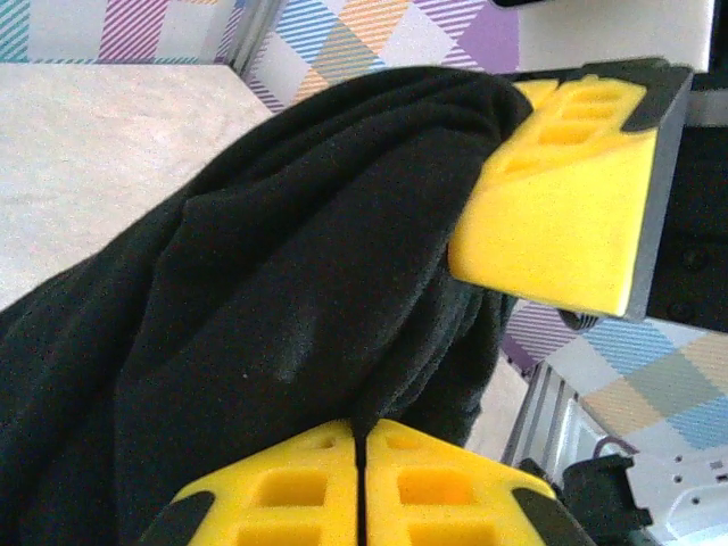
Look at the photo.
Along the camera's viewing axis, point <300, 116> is 9 centimeters out.
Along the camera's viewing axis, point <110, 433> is 9 centimeters out.
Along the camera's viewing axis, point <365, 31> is 67 centimeters out.
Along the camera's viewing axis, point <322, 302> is 8 centimeters out.
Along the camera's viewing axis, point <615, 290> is 8 centimeters out.
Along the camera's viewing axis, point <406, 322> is 8 centimeters out.
